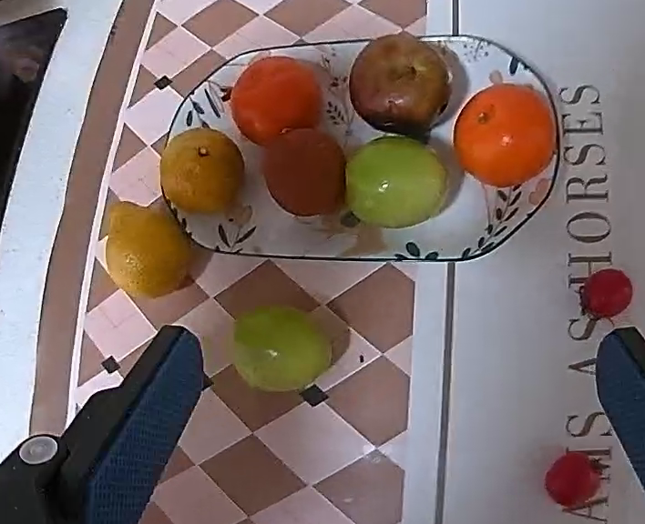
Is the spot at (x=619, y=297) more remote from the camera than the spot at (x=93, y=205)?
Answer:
no
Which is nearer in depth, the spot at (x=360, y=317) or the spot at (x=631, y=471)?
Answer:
the spot at (x=631, y=471)
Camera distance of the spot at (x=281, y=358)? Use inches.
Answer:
12.6 inches
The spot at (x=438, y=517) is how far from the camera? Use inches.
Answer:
12.4 inches
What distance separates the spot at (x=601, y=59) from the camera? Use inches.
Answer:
13.5 inches
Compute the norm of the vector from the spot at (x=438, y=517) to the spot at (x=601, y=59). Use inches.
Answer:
12.9 inches
